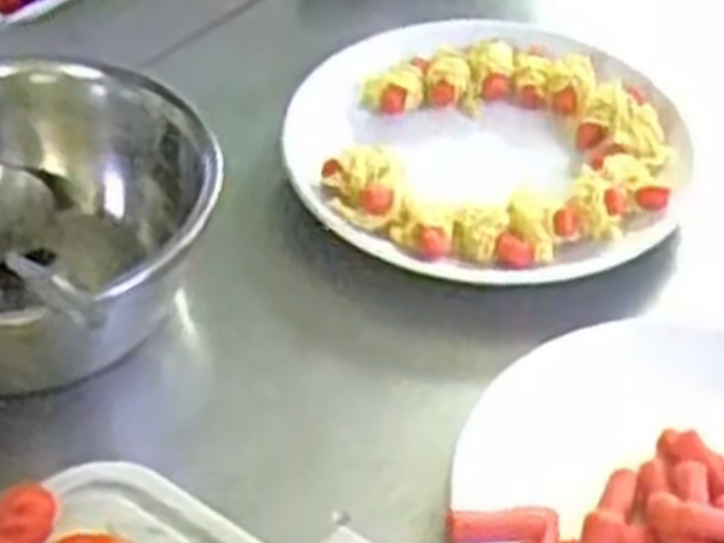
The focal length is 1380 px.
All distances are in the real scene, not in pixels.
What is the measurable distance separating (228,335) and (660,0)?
571 mm

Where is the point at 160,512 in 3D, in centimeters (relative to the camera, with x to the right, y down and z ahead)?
(-9.2, 11.0, 65.8)

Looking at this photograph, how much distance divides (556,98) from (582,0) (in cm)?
29.4

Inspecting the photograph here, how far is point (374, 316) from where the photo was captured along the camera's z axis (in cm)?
80.2

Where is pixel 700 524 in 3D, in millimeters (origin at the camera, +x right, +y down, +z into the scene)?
(154, 115, 626)

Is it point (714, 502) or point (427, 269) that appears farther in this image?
point (427, 269)

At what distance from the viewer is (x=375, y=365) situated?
77.6cm

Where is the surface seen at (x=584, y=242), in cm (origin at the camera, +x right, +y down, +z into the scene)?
(13.1, -1.7, 80.6)

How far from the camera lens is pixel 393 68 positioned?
0.942 meters

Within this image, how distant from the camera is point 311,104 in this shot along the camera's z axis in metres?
0.901

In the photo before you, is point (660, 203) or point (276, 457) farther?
point (660, 203)

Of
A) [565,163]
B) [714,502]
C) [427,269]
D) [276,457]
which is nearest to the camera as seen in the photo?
[714,502]

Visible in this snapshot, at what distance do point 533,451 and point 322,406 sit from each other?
0.119 metres

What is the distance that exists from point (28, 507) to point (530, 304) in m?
0.296

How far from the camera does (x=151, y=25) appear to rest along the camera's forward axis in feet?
3.048

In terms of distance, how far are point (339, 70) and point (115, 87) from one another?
168 mm

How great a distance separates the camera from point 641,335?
0.723m

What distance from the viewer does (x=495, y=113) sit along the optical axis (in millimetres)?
932

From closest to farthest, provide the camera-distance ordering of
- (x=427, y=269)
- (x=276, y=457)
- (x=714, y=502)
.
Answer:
1. (x=714, y=502)
2. (x=276, y=457)
3. (x=427, y=269)

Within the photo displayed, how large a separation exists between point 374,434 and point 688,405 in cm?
16.6

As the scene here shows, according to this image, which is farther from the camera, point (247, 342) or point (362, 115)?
point (362, 115)

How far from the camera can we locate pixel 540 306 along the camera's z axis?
0.789 meters

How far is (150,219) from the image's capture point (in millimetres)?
841
